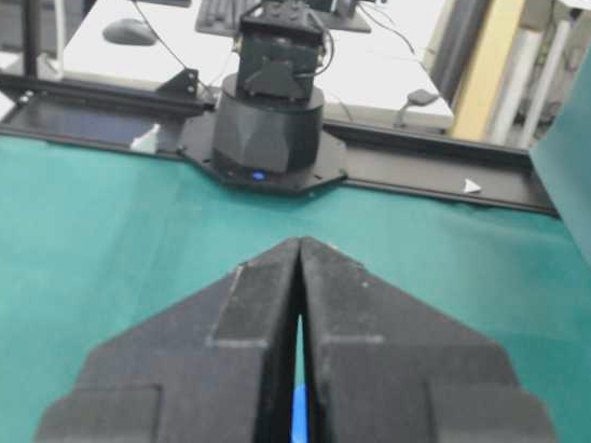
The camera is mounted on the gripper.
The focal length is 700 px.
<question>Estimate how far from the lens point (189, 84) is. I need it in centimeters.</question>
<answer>90.0 cm.</answer>
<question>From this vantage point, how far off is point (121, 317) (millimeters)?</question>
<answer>523 mm.</answer>
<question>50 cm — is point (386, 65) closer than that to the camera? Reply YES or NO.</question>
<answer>NO.</answer>
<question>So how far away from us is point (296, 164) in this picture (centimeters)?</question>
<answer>72.1 cm.</answer>
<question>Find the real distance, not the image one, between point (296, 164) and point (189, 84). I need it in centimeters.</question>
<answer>25.3 cm.</answer>
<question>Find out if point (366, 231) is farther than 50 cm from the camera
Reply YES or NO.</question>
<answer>YES.</answer>
